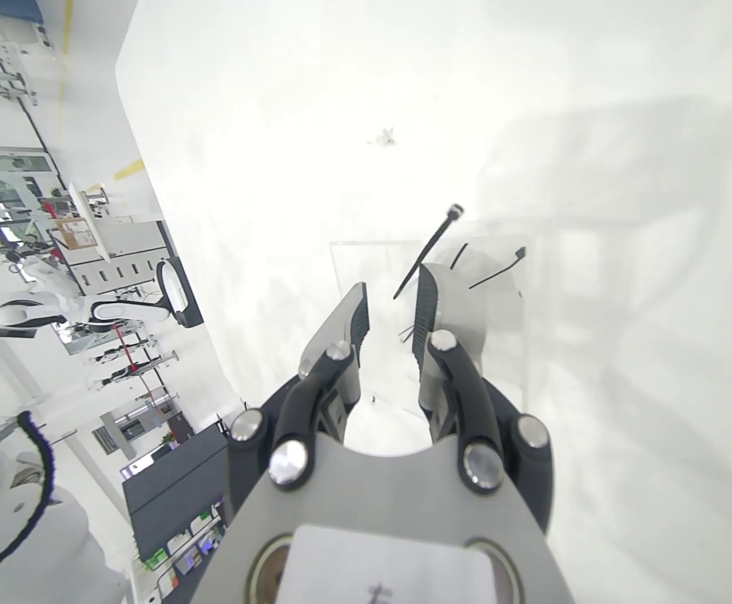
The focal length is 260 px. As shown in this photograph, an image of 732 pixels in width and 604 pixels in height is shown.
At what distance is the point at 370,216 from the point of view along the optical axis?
0.525ft

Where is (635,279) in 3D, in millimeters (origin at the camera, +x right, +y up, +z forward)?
(90, 1, 92)

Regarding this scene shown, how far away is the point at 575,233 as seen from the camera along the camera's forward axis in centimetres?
9.9

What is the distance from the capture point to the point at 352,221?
0.562 ft

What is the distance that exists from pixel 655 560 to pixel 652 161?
17.8cm

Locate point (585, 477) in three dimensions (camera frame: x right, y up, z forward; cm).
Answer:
(9.8, -9.7, 12.6)

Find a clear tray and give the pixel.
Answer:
(343, 246)

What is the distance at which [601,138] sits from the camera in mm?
87

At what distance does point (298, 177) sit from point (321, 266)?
71mm

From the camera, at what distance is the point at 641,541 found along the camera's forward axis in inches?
4.66

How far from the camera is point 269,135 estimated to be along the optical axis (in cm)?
19.9

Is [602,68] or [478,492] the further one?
[602,68]

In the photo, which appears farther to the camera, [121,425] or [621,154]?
[121,425]

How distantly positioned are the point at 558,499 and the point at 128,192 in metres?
4.537

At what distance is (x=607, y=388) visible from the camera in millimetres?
108

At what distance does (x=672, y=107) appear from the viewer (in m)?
0.075

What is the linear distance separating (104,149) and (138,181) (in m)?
0.907

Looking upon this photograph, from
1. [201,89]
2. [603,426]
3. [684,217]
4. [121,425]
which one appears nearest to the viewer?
[684,217]
